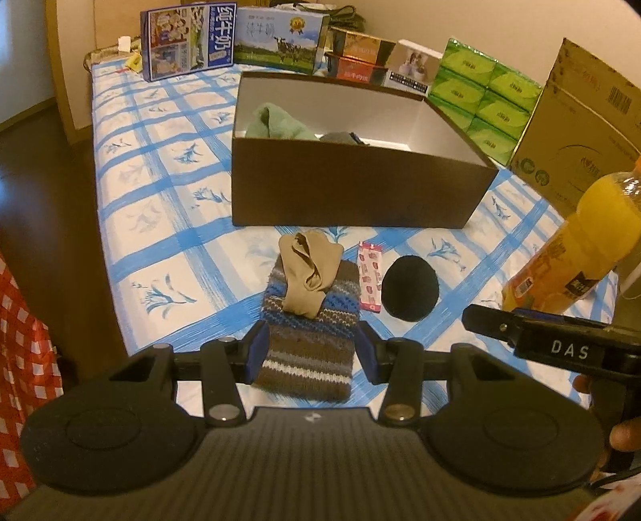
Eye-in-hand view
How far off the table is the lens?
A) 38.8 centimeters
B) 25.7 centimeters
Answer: B)
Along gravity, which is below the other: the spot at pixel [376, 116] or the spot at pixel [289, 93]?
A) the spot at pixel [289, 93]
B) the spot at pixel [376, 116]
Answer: B)
